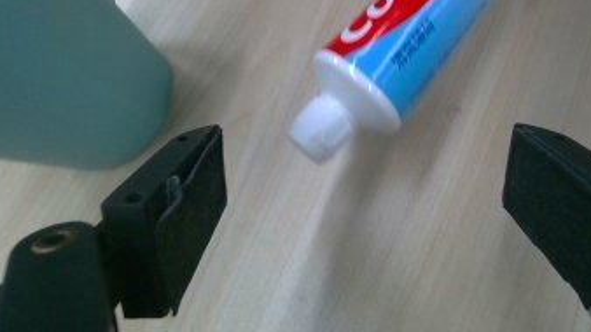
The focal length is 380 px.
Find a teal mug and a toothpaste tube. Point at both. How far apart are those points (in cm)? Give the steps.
Teal mug: pixel (65, 74), depth ≈ 12.7 cm
Toothpaste tube: pixel (378, 65), depth ≈ 11.2 cm
Offset in the image plane ≈ 10.3 cm
Depth offset = 12.7 − 11.2 = 1.5 cm
Total distance = √(offset in the image plane² + depth offset²) = √(10.3² + 1.5²) = 10.4 cm
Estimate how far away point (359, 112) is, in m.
0.120
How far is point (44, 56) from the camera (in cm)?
11.7
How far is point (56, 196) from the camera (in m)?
0.185
